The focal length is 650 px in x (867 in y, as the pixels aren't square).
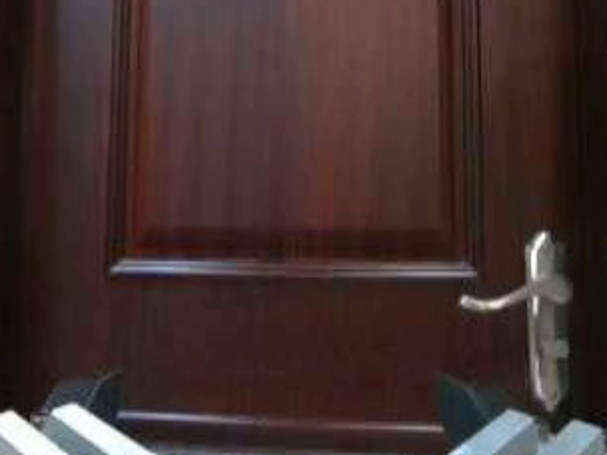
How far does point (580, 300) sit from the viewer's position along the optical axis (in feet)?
2.52

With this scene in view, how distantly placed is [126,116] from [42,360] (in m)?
0.25

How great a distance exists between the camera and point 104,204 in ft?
2.63

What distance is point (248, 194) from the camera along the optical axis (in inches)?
31.36

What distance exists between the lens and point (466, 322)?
0.78m

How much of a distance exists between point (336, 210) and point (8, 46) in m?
0.43

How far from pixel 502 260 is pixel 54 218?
544mm

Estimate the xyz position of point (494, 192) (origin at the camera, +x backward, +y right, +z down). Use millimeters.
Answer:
(-783, 218, -32)

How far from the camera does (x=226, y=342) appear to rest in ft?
2.59

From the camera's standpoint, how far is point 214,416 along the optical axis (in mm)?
786

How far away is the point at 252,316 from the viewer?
2.585ft

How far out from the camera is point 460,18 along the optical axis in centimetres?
79.3

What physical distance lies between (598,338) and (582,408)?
6.1cm

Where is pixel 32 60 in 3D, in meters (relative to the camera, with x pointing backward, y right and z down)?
(-0.813, -0.354, -0.163)

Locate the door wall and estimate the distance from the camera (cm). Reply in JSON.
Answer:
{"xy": [288, 408], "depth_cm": 78.2}
